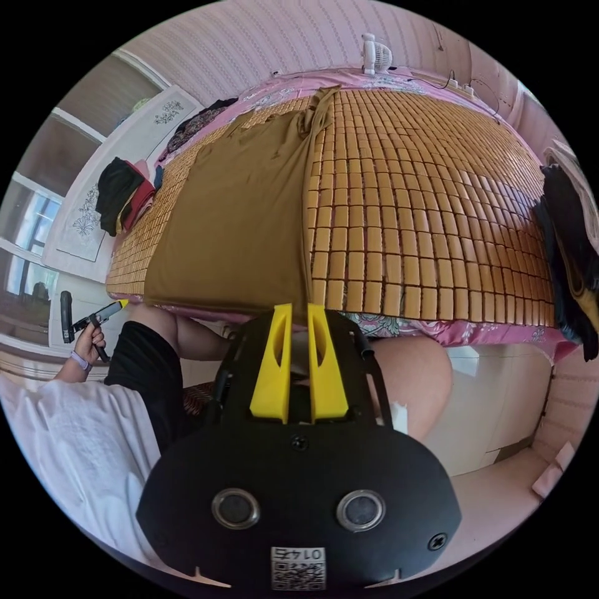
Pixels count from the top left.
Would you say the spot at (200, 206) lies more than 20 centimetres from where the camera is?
Yes.
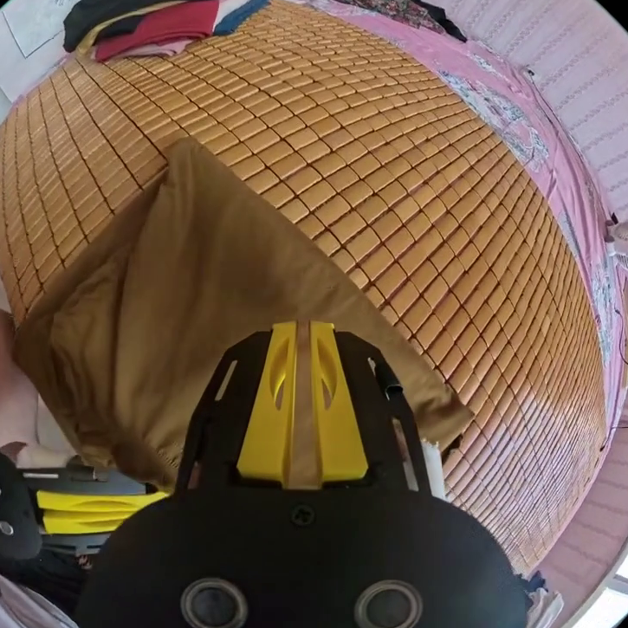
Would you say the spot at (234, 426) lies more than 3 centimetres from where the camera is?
Yes.
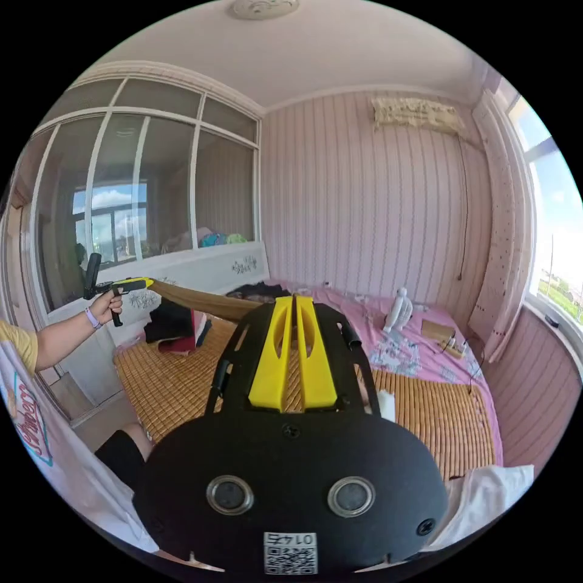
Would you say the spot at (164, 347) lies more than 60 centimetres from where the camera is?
Yes.
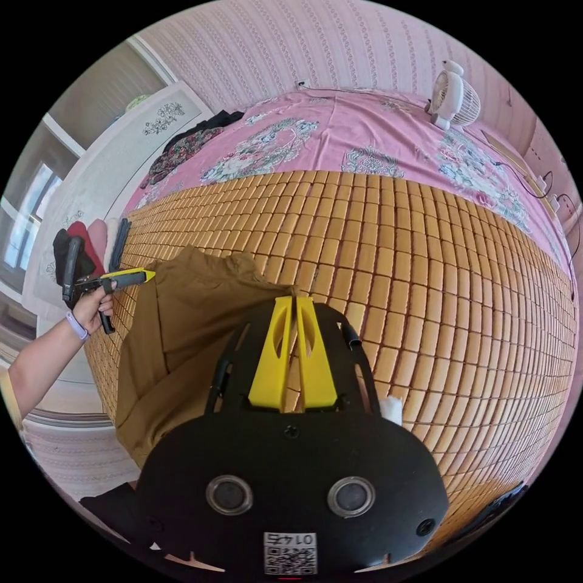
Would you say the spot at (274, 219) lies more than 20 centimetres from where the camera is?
Yes.
